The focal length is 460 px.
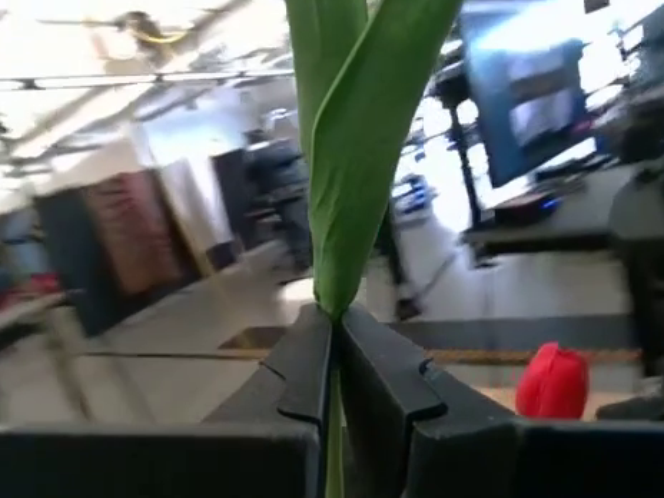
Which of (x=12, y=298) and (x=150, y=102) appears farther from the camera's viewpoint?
(x=150, y=102)

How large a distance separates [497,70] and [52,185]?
381.1cm

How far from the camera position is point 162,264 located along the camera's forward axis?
14.507ft

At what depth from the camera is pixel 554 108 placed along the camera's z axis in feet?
4.19

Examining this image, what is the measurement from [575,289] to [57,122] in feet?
13.69

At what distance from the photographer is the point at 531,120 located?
1190mm

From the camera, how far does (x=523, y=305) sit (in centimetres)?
303.8

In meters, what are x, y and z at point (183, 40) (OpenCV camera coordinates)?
(-1.457, -2.042, 4.430)

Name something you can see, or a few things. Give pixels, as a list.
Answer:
- long leaves (351,162)

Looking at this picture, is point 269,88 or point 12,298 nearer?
point 12,298

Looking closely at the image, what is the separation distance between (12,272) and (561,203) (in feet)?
7.95

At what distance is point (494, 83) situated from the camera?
1083mm

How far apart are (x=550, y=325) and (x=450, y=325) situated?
581 mm

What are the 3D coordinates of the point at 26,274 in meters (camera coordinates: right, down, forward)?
(-1.587, 0.130, 2.258)

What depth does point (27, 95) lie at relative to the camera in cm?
361.3

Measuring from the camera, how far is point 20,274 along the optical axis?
7.344ft

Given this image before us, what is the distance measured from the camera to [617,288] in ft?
9.64

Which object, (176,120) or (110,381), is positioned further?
(176,120)
